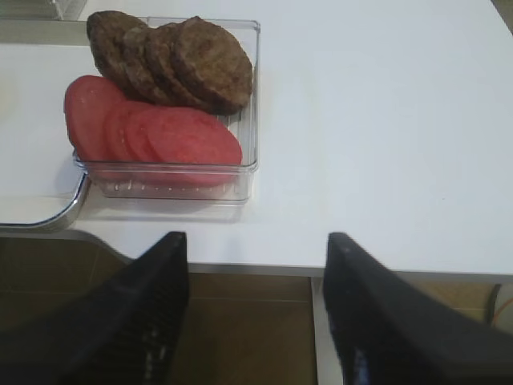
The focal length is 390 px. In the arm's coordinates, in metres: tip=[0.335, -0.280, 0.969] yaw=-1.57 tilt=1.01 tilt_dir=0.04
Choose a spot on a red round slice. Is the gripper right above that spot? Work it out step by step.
Red round slice: at (187, 135)
Spot straight below the gripper: (270, 380)
Gap right in the picture ≈ -0.063 m
Gap up in the picture ≈ 0.172 m
Picture right, in the arm's axes = (cos(yaw), sin(yaw)) = (cos(-1.57), sin(-1.57)) = (0.001, -1.000)
Picture up, in the arm's axes = (-sin(yaw), cos(yaw)) = (1.000, 0.001)
Move = gap right × picture right + gap up × picture up = -0.063 × (0.001, -1.000) + 0.172 × (1.000, 0.001) = (0.172, 0.063) m
Target = tip + move = (0.335, -0.280) + (0.172, 0.063) = (0.507, -0.217) m
Distance to move = √(0.172² + 0.063²) = 0.183 m
Lined up (within 0.02 m)? 0.183 ≥ 0.02, so no
